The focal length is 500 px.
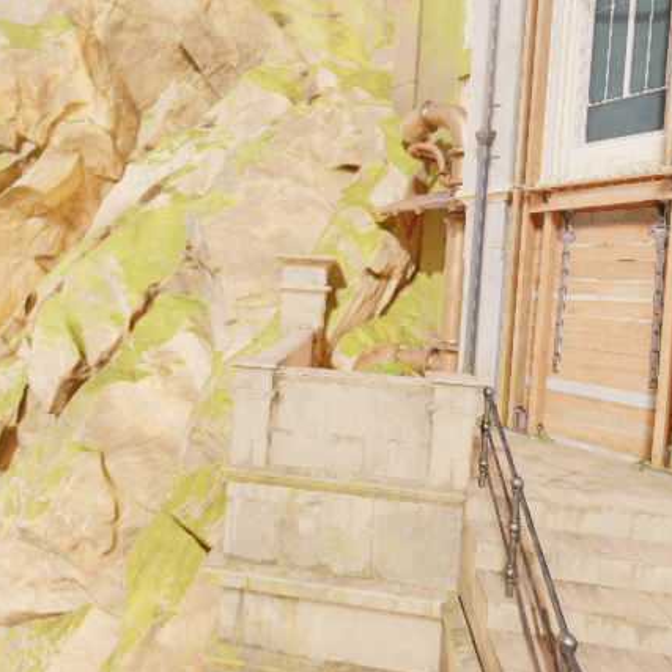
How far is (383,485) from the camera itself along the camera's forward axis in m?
5.28

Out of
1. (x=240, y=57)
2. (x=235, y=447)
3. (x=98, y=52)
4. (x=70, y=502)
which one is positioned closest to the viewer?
(x=235, y=447)

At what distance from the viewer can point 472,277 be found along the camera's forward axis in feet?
26.4

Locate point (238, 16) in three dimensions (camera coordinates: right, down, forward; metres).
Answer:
(-3.52, -11.48, 17.04)

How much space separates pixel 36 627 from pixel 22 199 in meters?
11.7

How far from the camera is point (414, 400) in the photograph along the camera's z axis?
536cm

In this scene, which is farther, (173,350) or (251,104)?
(251,104)

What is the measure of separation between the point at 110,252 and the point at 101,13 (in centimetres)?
804

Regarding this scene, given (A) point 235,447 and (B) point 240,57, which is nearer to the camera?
(A) point 235,447

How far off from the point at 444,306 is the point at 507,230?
3.32 meters

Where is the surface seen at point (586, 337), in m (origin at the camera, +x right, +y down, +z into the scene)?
(3.38, -0.01, 7.30)

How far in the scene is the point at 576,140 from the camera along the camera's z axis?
7569mm

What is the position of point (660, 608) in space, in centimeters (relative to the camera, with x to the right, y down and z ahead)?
(253, 213, 443)

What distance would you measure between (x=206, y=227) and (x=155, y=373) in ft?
12.7

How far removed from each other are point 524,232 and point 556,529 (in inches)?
166

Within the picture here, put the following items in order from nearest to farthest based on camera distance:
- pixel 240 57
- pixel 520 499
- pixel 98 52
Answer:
pixel 520 499 → pixel 98 52 → pixel 240 57

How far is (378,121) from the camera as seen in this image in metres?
13.4

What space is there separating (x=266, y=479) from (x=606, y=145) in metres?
6.42

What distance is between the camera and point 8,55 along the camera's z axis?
43.0 feet

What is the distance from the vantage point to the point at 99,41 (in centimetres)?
1462

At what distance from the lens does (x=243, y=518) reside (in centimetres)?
543

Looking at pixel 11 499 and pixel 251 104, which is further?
pixel 251 104

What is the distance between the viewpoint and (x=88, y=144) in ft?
47.9
